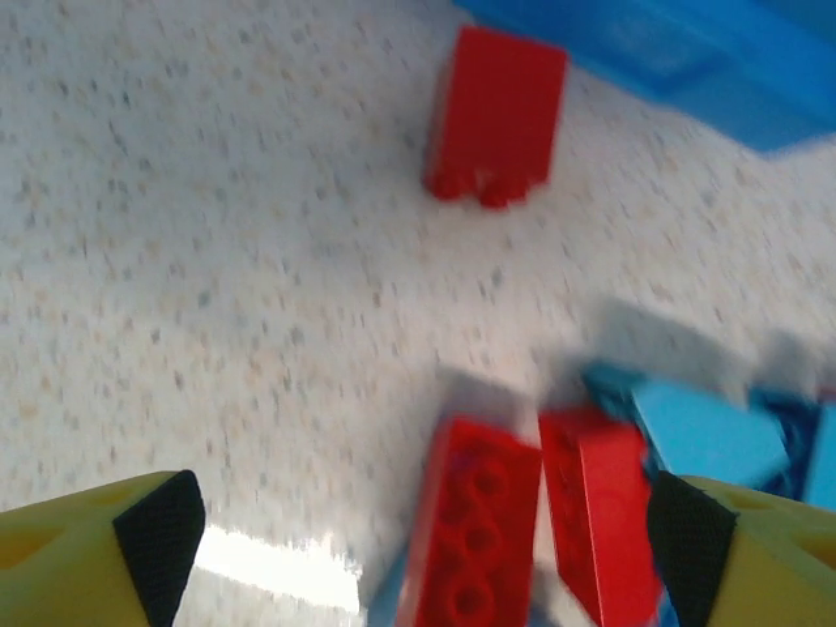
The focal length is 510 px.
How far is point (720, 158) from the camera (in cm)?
18.3
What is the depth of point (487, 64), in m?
0.14
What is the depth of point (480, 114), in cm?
13.7
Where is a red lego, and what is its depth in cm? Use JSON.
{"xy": [500, 85], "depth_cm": 13.7}
